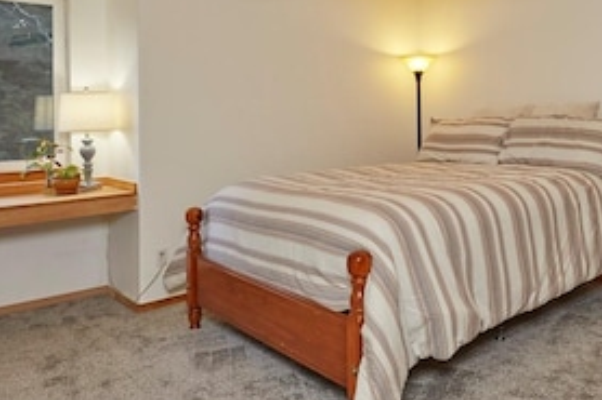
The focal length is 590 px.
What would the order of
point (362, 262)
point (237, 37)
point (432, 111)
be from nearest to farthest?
point (362, 262)
point (237, 37)
point (432, 111)

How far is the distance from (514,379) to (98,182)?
2.93 metres

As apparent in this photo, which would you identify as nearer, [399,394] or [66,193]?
[399,394]

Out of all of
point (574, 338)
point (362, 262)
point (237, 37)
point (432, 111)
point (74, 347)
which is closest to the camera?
point (362, 262)

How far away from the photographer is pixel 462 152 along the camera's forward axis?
3828 millimetres

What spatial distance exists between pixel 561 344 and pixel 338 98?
2.52 metres

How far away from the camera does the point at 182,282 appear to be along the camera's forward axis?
3992mm

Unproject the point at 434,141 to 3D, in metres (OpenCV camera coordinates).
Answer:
(0.96, -0.42, 4.08)

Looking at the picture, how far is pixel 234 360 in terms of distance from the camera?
2.98m

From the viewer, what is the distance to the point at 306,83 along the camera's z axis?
172 inches

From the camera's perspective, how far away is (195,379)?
9.26 feet

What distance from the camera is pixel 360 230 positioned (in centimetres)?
230

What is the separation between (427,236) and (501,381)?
733 millimetres

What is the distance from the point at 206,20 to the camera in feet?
12.8

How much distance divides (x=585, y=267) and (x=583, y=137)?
0.80 metres

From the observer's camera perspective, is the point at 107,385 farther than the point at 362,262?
Yes

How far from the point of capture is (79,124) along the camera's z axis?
3879mm

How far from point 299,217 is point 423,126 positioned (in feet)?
8.88

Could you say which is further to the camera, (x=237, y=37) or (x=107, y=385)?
(x=237, y=37)

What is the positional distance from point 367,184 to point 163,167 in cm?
146

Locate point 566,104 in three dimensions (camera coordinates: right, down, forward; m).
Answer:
(1.77, -0.63, 3.60)

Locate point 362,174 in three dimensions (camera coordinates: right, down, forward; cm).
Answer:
(38, -16, 346)

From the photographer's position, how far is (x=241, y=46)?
4.06 m
